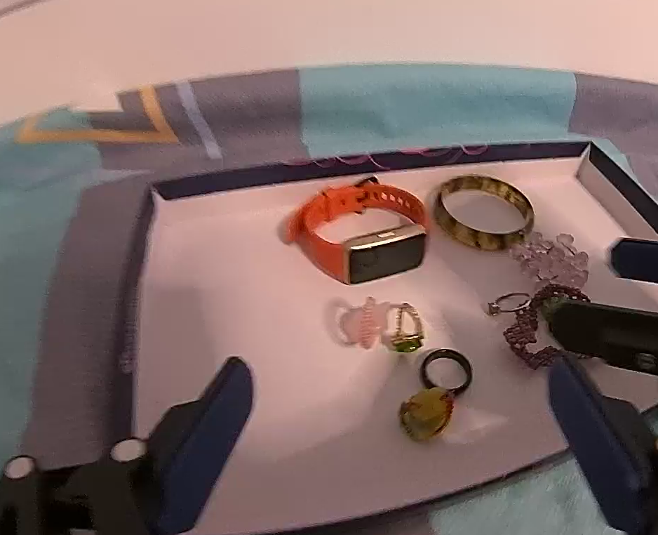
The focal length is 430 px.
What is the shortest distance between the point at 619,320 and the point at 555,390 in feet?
0.126

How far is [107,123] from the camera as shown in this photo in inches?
11.50

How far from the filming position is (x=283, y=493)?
0.471ft

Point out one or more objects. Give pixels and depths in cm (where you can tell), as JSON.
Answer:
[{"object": "amber-green pendant", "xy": [428, 415], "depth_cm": 15.4}, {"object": "mottled yellow-brown bangle", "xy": [484, 211]}, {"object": "black ring", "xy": [447, 369]}, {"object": "green stone", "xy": [405, 331], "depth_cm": 19.3}, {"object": "orange smartwatch", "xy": [361, 238], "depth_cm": 20.0}, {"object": "pink ring", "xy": [358, 324]}]

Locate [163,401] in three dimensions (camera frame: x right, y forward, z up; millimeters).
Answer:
(-72, 170, -57)

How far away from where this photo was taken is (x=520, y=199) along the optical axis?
24.8 centimetres

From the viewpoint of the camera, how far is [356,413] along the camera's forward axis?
0.545ft

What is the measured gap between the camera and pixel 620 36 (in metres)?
0.312

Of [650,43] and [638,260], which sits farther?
[650,43]

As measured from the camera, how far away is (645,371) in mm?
98

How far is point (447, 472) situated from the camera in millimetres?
147

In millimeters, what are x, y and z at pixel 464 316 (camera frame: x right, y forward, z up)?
(64, 198, -24)

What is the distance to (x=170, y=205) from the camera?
238 mm

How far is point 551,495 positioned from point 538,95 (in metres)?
0.331

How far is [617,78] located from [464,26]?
0.192 meters

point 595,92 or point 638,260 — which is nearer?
point 638,260

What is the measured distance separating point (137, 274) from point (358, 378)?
0.113 m

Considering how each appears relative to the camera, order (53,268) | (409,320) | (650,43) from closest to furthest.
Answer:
(409,320) < (53,268) < (650,43)
